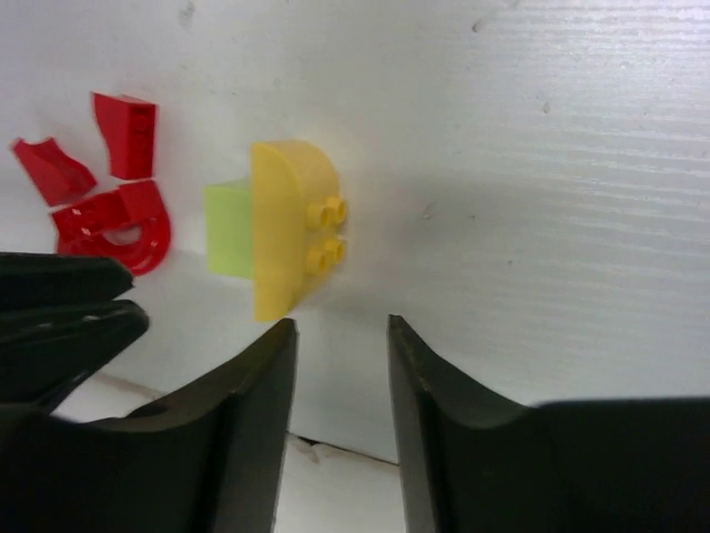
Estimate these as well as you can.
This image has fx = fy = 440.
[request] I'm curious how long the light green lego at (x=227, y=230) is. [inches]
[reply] around 1.3 inches
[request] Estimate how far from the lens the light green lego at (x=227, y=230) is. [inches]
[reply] around 6.0 inches
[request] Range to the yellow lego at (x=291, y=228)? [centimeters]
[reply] around 14.2 centimeters
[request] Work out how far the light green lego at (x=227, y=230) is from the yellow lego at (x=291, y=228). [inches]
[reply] around 1.0 inches
